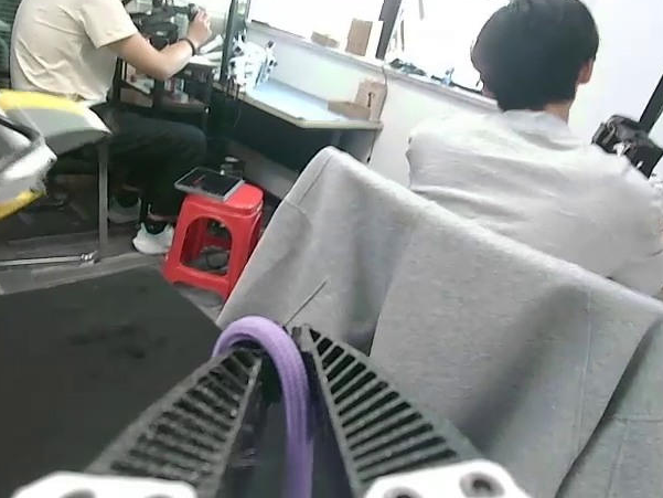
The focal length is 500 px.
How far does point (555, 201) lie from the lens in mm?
742

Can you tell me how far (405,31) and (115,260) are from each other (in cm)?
135.6

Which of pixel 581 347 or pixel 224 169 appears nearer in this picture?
pixel 581 347

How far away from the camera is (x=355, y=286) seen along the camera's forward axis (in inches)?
26.52

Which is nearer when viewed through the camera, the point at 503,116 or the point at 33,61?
the point at 503,116

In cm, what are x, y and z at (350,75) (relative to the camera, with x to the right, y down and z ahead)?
(7.6, -70.4, 202.4)

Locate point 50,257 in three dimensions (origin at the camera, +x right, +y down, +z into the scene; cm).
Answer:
(-84.7, 2.6, 149.3)

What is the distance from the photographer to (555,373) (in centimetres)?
53.8

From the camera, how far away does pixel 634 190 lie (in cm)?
75.5

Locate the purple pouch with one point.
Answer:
(295, 426)

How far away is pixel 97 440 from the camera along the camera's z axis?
1.492 feet

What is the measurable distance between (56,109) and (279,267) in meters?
0.502

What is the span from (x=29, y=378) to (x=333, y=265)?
36.8cm

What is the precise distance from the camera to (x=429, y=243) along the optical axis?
570 mm

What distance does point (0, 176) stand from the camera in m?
0.204

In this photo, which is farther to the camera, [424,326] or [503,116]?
[503,116]

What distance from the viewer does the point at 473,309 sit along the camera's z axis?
21.71 inches

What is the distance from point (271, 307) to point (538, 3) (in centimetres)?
61.1
